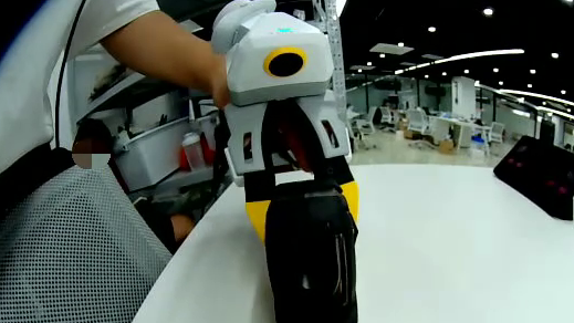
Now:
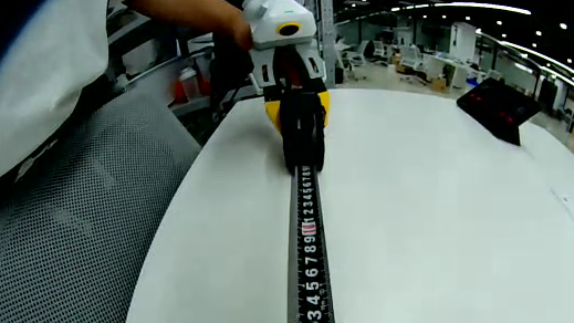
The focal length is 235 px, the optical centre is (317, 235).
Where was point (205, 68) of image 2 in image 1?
[210, 133]
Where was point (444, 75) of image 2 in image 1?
[450, 136]
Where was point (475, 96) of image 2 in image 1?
[514, 162]
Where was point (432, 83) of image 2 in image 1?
[441, 146]
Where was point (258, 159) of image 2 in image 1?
[236, 299]
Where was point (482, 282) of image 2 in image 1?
out of view
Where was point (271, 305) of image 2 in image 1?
out of view
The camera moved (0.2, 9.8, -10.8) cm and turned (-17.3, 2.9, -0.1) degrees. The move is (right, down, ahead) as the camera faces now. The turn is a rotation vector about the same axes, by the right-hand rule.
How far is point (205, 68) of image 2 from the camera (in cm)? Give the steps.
In image 1: (210, 133)
Lens distortion: too large to triangulate
Depth ≈ 94.5 cm
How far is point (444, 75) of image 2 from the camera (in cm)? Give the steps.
In image 1: (450, 136)
Lens distortion: too large to triangulate
Depth ≈ 302.4 cm
